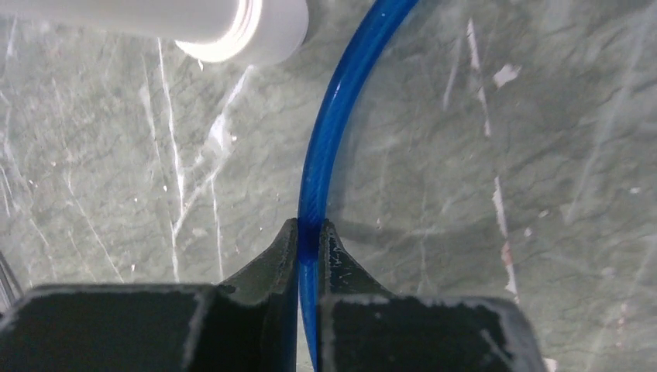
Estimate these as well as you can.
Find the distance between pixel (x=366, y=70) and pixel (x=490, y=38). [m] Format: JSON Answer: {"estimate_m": 0.04}
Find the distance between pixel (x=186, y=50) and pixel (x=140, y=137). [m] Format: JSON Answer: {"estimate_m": 0.09}
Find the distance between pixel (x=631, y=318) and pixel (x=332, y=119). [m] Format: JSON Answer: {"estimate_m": 0.14}
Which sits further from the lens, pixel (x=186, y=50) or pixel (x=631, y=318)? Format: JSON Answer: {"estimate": "pixel (x=631, y=318)"}
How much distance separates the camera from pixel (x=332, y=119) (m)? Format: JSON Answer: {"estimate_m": 0.13}
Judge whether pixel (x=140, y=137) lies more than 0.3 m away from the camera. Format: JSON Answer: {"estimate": false}
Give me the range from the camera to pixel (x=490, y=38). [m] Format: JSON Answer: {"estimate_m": 0.12}
